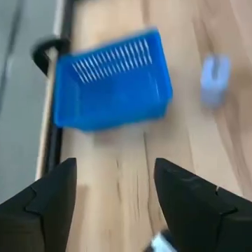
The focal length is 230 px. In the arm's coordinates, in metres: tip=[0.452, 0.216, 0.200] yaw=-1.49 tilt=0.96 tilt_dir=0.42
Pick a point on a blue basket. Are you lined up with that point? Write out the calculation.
Blue basket: at (110, 80)
Going straight down, the gripper lands at: (176, 220)
Gap right in the image ≈ -0.059 m
Gap up in the image ≈ 0.209 m
Image right, in the arm's axes = (cos(yaw), sin(yaw)) = (cos(-1.49), sin(-1.49)) = (0.081, -0.997)
Image up, in the arm's axes = (-sin(yaw), cos(yaw)) = (0.997, 0.081)
Move = gap right × image right + gap up × image up = -0.059 × (0.081, -0.997) + 0.209 × (0.997, 0.081) = (0.204, 0.076) m
Goal = tip + move = (0.452, 0.216) + (0.204, 0.076) = (0.656, 0.292) m
Distance to move = √(0.204² + 0.076²) = 0.218 m
Lined up (within 0.02 m)? 0.218 ≥ 0.02, so no
